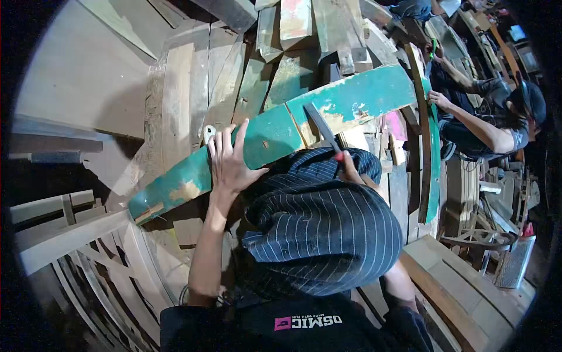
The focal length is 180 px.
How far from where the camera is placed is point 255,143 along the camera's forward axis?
1.196 ft

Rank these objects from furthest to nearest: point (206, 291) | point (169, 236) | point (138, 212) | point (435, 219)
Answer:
point (435, 219) → point (169, 236) → point (138, 212) → point (206, 291)

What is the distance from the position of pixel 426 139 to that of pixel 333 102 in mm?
633

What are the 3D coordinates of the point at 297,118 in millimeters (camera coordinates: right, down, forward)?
(25, -111, 344)

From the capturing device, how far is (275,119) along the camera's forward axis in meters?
0.351

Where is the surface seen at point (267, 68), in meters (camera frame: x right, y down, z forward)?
(-0.055, -0.333, 0.497)

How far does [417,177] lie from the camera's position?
75.5 cm

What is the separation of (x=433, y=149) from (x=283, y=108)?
73.3cm

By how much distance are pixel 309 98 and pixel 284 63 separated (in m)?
0.190

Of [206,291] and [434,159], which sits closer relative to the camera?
[206,291]

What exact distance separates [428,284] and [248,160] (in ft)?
2.477

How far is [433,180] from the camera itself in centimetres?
61.9

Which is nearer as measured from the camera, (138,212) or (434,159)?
(138,212)

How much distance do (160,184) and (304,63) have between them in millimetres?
512

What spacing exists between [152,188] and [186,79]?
365mm

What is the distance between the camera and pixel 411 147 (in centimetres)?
76.4

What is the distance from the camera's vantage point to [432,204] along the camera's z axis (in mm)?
619

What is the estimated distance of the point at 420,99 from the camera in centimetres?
62.2

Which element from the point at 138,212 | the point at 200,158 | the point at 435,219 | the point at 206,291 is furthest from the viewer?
the point at 435,219

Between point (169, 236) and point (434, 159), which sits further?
point (434, 159)

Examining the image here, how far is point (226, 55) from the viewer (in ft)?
1.801

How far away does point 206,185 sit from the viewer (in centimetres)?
39.4

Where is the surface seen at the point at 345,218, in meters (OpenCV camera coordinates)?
(0.059, 0.043, 0.166)
